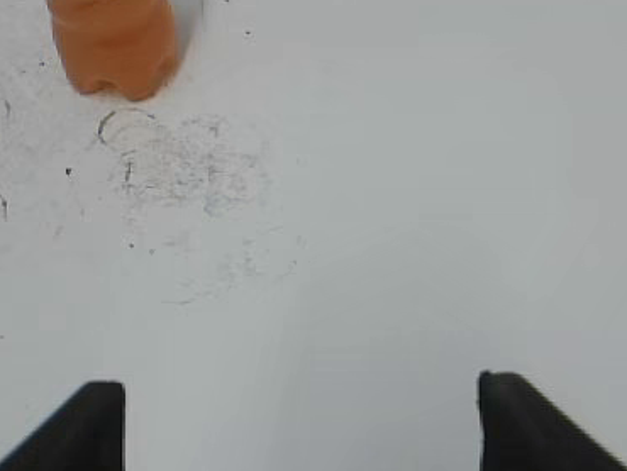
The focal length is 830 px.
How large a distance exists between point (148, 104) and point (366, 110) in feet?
0.374

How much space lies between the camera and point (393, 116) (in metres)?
0.437

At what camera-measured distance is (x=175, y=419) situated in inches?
13.28

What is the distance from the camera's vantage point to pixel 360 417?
0.341 meters

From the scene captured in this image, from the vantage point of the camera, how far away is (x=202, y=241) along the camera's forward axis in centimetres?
38.8

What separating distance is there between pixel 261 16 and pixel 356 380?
0.752ft

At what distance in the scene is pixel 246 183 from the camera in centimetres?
40.9

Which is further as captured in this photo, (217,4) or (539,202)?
(217,4)

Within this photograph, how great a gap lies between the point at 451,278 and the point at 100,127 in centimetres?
19.2

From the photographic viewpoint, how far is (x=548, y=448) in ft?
0.316

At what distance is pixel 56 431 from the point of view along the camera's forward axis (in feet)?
0.334

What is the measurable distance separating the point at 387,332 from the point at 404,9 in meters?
0.210

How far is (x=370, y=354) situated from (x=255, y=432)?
60 millimetres

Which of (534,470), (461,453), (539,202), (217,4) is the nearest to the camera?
(534,470)

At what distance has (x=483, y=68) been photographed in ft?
1.508

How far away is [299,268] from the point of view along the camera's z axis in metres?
0.382

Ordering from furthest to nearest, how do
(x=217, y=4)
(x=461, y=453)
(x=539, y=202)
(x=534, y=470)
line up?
1. (x=217, y=4)
2. (x=539, y=202)
3. (x=461, y=453)
4. (x=534, y=470)

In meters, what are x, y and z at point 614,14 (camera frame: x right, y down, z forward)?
(0.173, -0.127, 0.487)

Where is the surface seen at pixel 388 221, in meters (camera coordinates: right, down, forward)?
(0.036, -0.007, 0.399)

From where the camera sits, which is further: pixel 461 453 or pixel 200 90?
pixel 200 90

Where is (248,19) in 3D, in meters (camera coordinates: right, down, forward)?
(-0.037, -0.121, 0.475)

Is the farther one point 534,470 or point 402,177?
point 402,177

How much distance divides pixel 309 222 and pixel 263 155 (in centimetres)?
4.7
